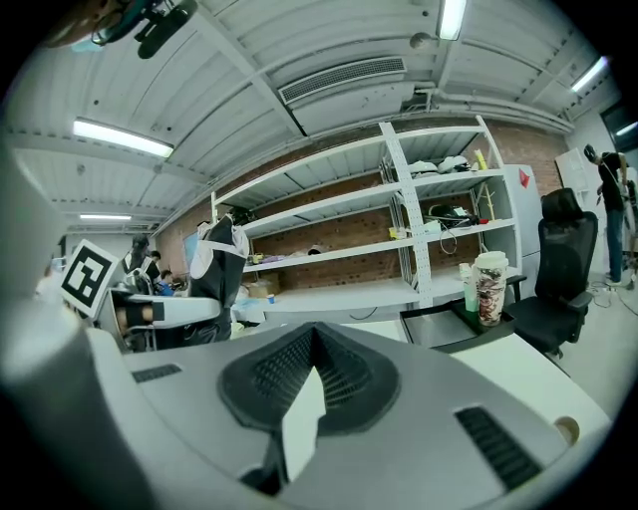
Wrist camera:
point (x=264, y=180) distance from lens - 1352 millimetres.
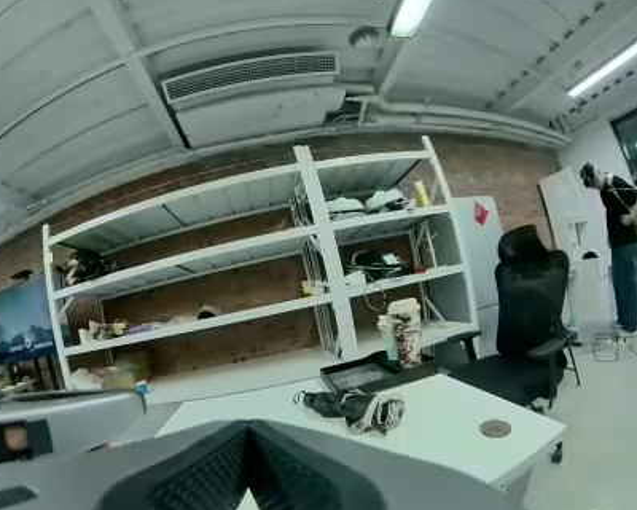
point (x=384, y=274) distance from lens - 1610 millimetres.
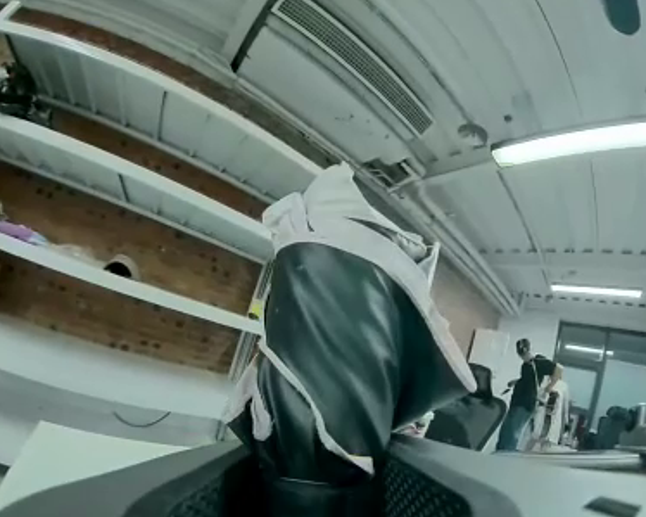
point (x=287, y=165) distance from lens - 1376 millimetres.
